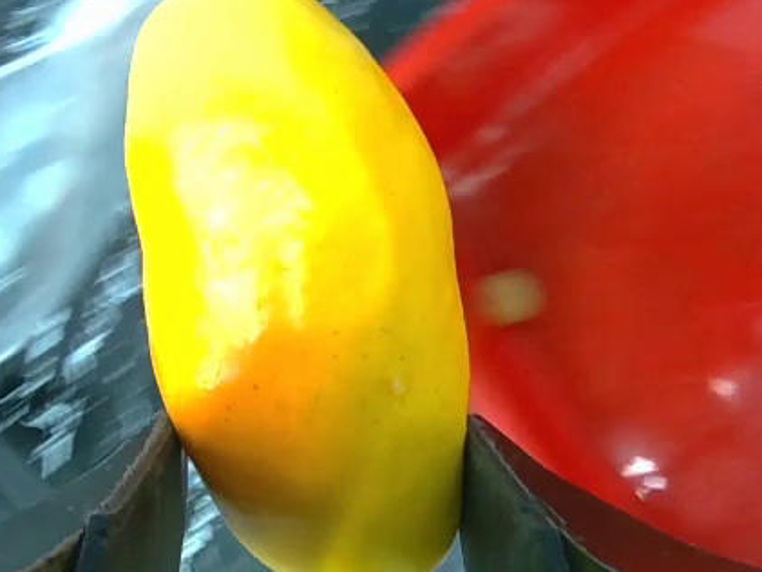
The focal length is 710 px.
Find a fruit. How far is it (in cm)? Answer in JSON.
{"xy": [303, 308], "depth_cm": 11.0}
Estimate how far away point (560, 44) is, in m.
0.295
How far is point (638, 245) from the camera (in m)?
0.306
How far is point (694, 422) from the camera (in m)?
0.297
